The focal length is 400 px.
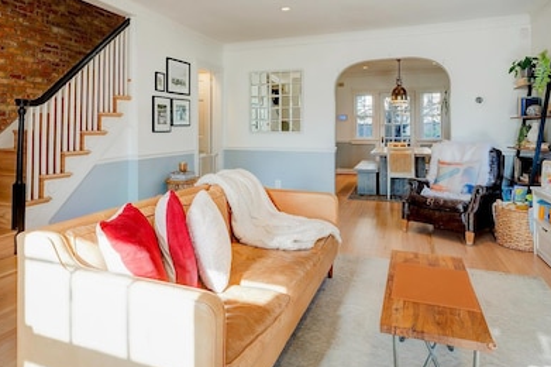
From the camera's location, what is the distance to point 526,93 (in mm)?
5310

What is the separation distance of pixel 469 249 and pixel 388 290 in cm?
268

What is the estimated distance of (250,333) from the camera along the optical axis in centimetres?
162

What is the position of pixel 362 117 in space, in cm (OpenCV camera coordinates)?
(232, -182, 1088)

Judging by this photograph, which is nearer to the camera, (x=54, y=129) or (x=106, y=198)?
(x=54, y=129)

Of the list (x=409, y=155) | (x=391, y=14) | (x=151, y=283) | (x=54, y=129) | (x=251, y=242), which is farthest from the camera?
(x=409, y=155)

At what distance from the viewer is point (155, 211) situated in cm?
205

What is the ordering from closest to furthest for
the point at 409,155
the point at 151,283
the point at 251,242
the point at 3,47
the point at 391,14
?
the point at 151,283
the point at 251,242
the point at 3,47
the point at 391,14
the point at 409,155

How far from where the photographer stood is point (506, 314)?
2879 millimetres

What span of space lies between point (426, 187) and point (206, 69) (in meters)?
3.62

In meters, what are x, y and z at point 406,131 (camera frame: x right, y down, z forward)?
(3.35, -1.39, 10.57)

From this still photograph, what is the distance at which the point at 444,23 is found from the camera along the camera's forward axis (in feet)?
17.8

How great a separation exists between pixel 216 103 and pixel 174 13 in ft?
6.67

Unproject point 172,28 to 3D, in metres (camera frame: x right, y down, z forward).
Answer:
(-1.39, -2.08, 5.04)

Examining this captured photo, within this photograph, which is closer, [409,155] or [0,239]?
[0,239]

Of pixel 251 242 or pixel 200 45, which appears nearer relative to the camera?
pixel 251 242

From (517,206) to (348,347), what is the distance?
2.94m

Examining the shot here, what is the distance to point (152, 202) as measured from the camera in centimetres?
221

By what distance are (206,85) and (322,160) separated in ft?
7.77

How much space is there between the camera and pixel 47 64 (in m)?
4.71

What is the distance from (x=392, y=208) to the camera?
635 cm

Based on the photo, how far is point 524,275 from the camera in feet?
11.8

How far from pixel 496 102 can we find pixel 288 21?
2.96 m
